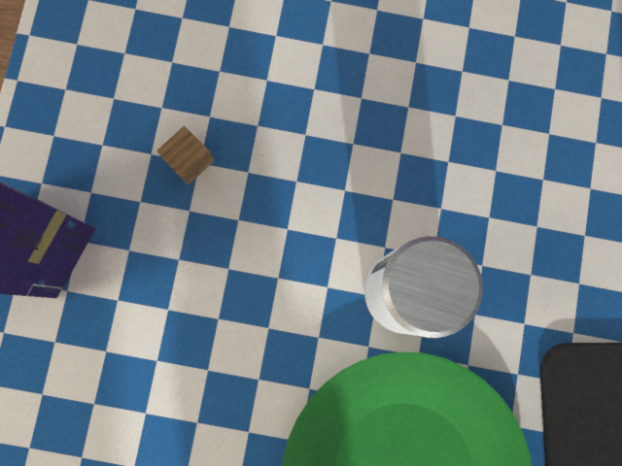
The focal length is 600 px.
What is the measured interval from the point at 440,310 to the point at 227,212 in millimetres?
218

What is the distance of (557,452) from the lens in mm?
518

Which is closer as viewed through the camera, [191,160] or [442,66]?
[191,160]

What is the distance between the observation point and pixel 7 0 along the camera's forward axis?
1.315m

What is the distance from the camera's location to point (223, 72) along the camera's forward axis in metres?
0.564

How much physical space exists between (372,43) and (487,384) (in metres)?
0.331

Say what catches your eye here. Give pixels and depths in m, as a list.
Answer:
- can [425, 288]: 0.433 m
- cube [186, 154]: 0.519 m

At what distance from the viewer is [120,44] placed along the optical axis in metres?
0.564

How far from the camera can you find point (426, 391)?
522 millimetres

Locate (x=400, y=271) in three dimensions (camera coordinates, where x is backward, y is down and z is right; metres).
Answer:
(-0.434, 0.028, 0.065)

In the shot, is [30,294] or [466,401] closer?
[30,294]

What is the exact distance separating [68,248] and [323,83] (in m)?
0.272

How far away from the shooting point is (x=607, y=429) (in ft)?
1.713

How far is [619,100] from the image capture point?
1.888ft

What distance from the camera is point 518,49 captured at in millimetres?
579

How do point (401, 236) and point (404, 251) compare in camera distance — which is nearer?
point (404, 251)

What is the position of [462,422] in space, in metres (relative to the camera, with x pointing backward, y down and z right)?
(-0.522, 0.165, 0.131)

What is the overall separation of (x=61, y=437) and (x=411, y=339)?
0.315 metres
